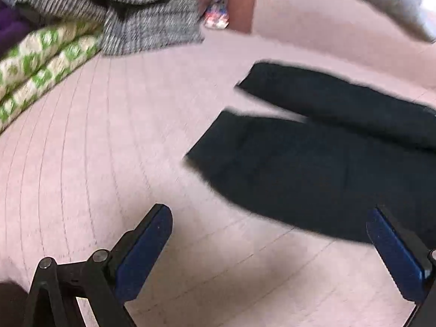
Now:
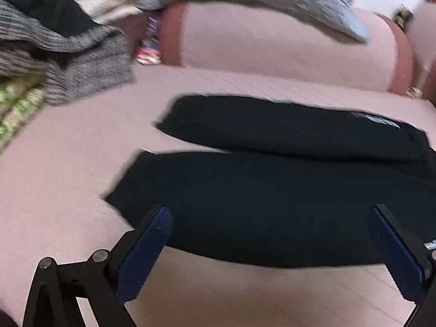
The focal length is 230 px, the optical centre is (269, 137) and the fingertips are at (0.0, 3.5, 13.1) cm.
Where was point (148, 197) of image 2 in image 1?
[229, 159]
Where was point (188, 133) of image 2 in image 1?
[271, 100]
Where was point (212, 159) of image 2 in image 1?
[297, 128]
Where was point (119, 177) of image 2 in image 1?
[199, 136]
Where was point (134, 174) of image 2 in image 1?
[215, 134]
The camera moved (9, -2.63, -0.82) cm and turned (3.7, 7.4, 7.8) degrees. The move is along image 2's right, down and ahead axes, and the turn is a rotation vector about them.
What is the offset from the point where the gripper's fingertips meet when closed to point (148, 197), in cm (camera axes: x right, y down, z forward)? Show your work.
Match in image 1: (229, 159)
Lens distortion: too large to triangulate
Estimated depth ≈ 24.8 cm
Right of the camera ≈ -15.0 cm
Down from the camera ≈ 7.4 cm
From the fingertips = (right, down, depth) - fingertips = (-15.0, 7.4, 24.8) - (0.0, 3.5, 13.1) = (-15.0, 3.9, 11.7) cm
Between the fingers? no
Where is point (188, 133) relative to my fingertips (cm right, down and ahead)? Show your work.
Match in image 1: (271, 100)
Lens distortion: too large to triangulate
Estimated depth ≈ 35.2 cm
Right of the camera ≈ -13.1 cm
Down from the camera ≈ -0.6 cm
From the fingertips = (right, down, depth) - fingertips = (-13.1, -0.6, 35.2) - (0.0, 3.5, 13.1) = (-13.1, -4.1, 22.1) cm
Between the fingers? no
